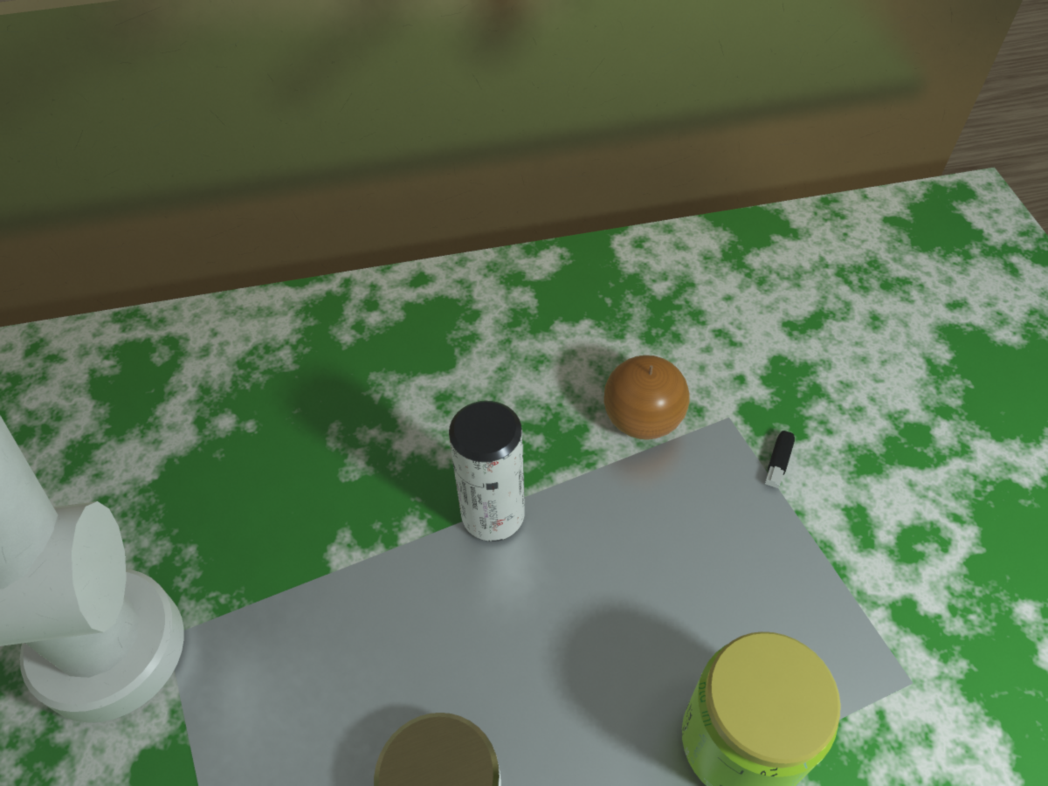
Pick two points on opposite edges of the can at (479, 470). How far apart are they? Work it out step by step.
Real size: about 5.0 cm
Edges: (455, 472), (522, 469)
Size in pixels = sqrt((522 - 455)^2 + (472 - 469)^2) = 67 px
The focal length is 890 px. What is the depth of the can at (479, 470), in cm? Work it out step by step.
Depth = focal length * real size / size in pixels = 890 * 5.0 / 67 = 66.4 cm
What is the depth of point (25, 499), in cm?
52.4
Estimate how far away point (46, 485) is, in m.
0.78
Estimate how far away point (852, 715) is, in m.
0.65
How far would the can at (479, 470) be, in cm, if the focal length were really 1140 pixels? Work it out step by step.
Depth = focal length * real size / size in pixels = 1140 * 5.0 / 67 = 85.1 cm
